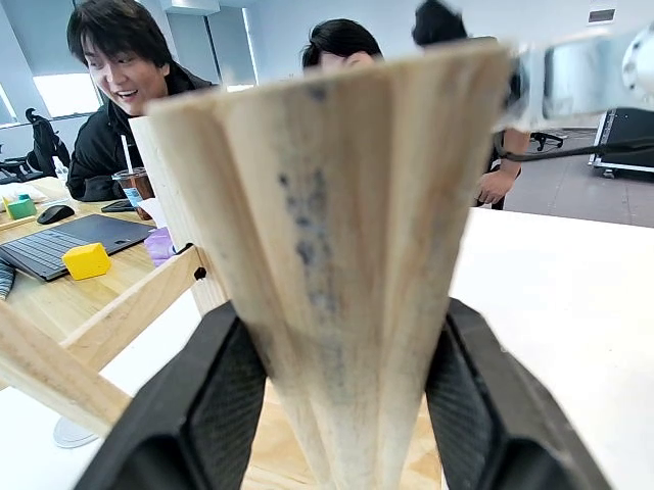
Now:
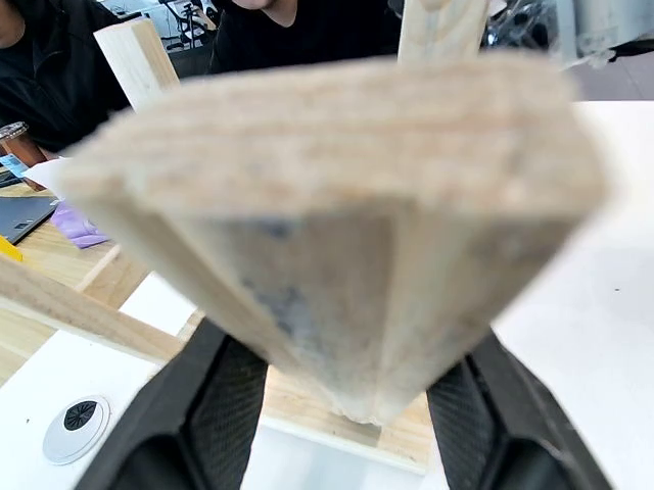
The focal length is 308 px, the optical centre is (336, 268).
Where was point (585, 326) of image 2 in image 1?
[624, 447]
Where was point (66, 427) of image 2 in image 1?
hidden
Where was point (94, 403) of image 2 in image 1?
hidden
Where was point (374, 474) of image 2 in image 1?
out of view
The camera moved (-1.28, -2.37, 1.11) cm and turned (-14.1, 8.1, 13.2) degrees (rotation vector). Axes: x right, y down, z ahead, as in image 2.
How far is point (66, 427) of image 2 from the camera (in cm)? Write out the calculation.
In image 1: hidden, so can't triangulate
Depth by eye ≈ 25.2 cm
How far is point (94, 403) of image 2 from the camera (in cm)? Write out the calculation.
In image 1: hidden, so can't triangulate
Depth by eye ≈ 26.3 cm
